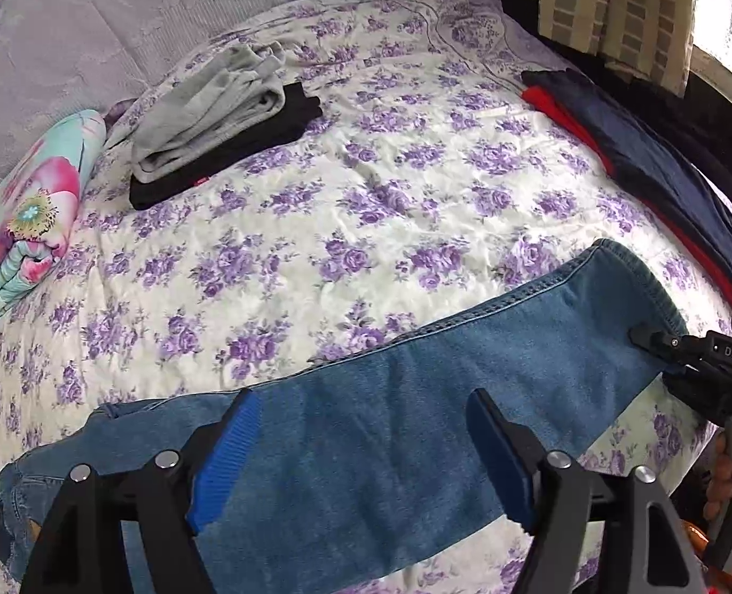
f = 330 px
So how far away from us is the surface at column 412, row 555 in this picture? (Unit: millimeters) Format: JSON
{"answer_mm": 141}
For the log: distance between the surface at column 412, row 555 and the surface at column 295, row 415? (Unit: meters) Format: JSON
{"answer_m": 0.116}
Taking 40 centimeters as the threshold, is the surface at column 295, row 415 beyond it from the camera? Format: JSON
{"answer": false}
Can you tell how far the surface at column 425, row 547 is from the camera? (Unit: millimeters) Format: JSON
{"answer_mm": 143}
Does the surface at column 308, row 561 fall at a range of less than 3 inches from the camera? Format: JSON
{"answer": false}
